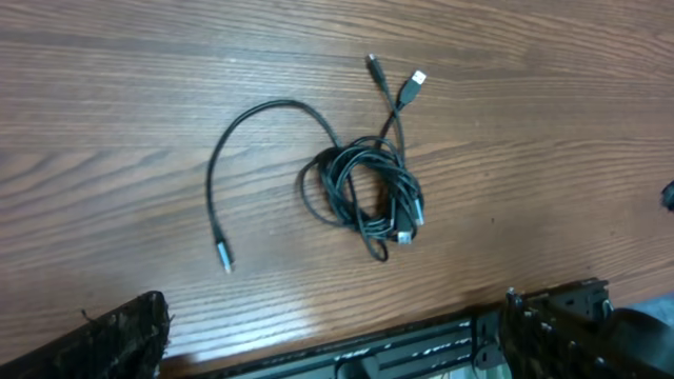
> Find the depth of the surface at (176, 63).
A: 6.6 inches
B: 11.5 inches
B
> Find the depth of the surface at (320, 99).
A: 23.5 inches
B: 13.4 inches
B
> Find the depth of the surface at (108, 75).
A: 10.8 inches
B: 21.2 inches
A
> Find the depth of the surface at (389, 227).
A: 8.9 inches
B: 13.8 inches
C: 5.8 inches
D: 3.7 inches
B
